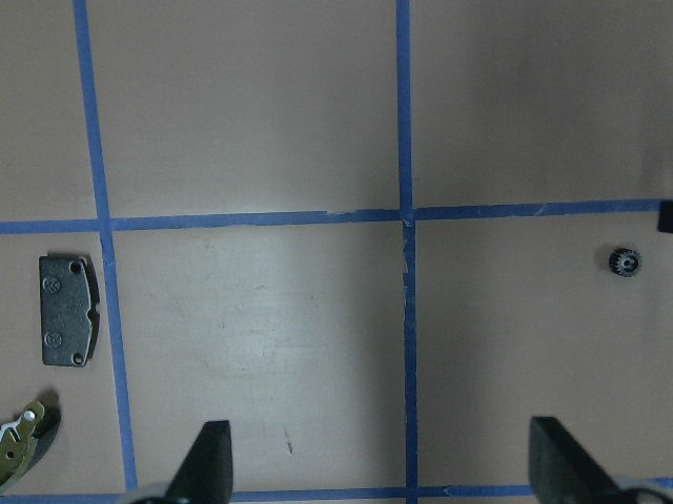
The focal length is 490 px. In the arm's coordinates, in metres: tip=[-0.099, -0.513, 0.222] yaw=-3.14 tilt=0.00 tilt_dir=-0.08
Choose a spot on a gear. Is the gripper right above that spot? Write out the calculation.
Gear: pixel (625, 259)
Where the gripper would land: (358, 292)
Error right in the image ~ 0.210 m
Error up in the image ~ 0.023 m
Image right, in the arm's axes = (cos(yaw), sin(yaw)) = (cos(-3.14), sin(-3.14)) = (-1.000, -0.002)
Image up, in the arm's axes = (-sin(yaw), cos(yaw)) = (0.002, -1.000)
Move = error right * image right + error up * image up = 0.210 * (-1.000, -0.002) + 0.023 * (0.002, -1.000) = (-0.210, -0.023) m
New position = tip + move = (-0.099, -0.513) + (-0.210, -0.023) = (-0.309, -0.536) m
Distance to move = sqrt((-0.210)**2 + (-0.023)**2) = 0.211 m
Lined up (within 0.02 m)? 0.211 >= 0.02, so no
